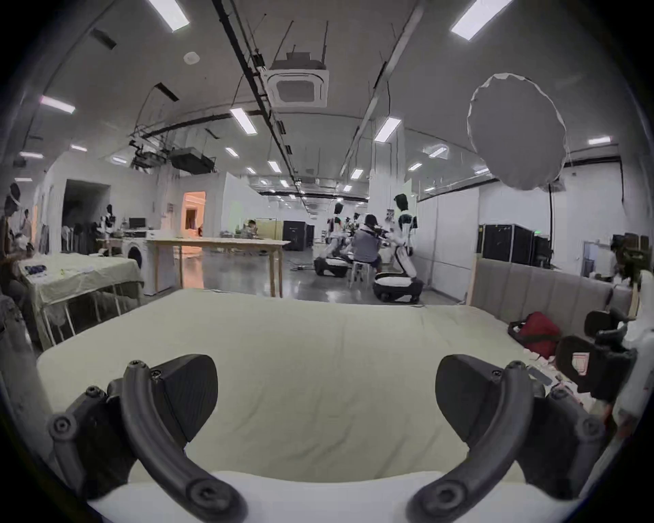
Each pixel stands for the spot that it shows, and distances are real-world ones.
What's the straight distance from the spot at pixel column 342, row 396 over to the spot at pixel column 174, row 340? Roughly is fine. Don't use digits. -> sixty centimetres
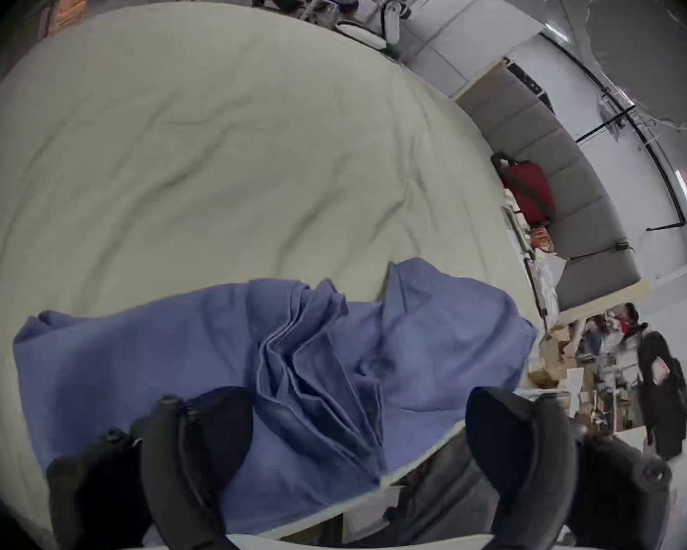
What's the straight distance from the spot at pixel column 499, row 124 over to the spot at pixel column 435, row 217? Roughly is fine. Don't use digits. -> ninety-one centimetres
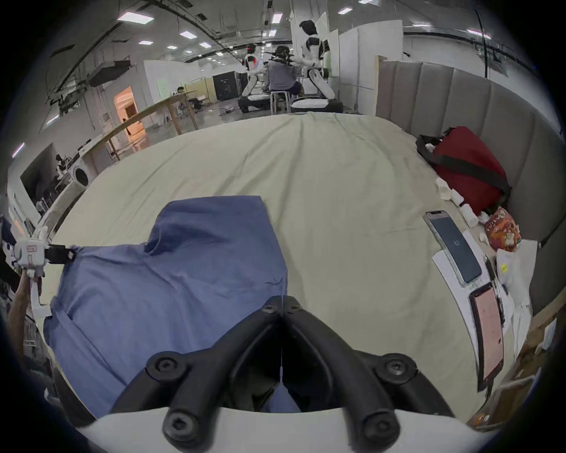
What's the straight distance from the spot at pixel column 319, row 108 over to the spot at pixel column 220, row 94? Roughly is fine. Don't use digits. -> six hundred twenty-three centimetres
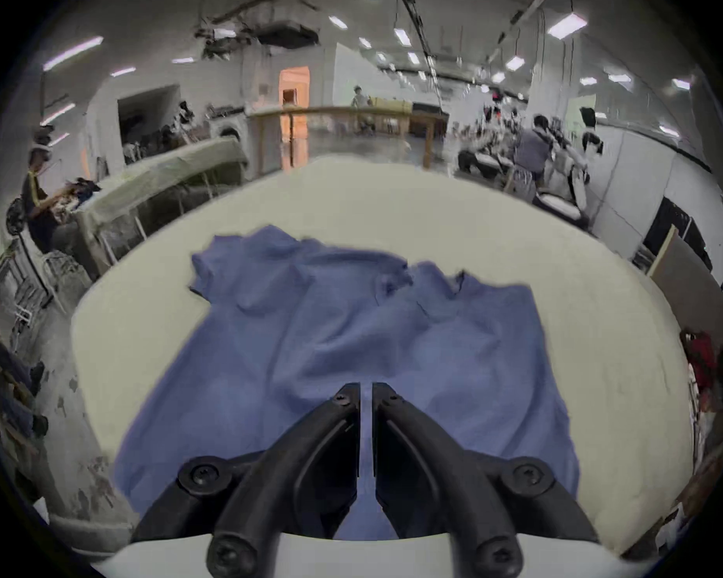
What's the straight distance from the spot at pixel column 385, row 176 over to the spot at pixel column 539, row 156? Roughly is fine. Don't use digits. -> two hundred sixty-two centimetres
